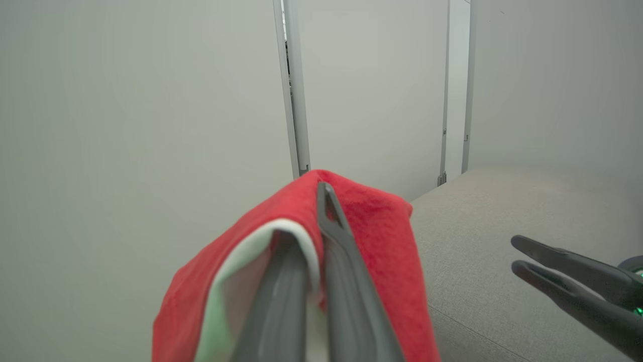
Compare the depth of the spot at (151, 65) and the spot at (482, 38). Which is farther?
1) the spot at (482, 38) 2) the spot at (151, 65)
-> 1
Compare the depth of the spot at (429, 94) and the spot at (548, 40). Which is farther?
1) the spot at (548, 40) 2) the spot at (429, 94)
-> 2
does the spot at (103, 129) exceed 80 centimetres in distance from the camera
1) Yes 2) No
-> 2
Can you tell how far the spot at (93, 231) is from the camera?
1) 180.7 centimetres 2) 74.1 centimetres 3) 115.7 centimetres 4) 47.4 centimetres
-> 4
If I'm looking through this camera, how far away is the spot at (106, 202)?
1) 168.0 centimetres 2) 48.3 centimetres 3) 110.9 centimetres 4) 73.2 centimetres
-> 2
